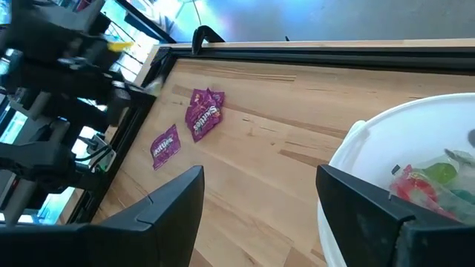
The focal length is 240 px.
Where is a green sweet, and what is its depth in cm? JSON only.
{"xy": [441, 171], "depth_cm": 19.3}
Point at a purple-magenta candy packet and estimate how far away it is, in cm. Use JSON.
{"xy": [203, 116], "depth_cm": 45.1}
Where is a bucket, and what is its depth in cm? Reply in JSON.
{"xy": [404, 137], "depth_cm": 17.1}
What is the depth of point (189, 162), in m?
0.44
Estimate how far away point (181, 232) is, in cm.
7.6
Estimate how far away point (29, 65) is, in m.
0.33
